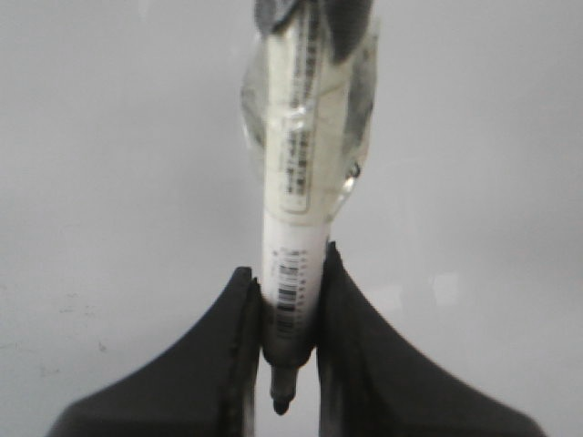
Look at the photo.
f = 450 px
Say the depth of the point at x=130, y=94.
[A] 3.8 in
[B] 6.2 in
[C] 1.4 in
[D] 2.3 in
B

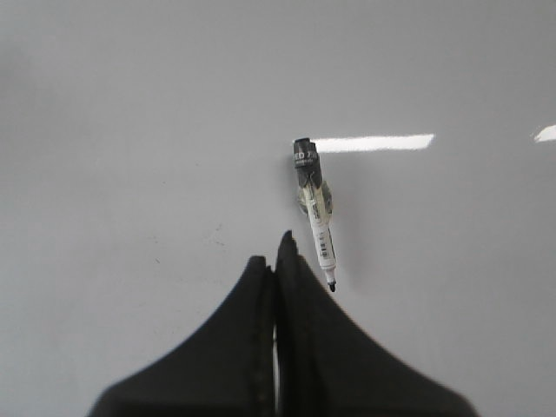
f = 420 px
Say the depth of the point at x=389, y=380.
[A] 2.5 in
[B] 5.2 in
A

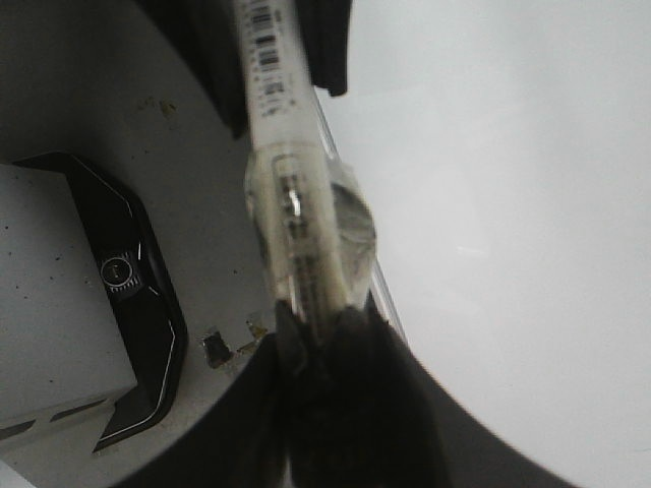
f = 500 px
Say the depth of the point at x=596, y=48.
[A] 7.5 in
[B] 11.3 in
B

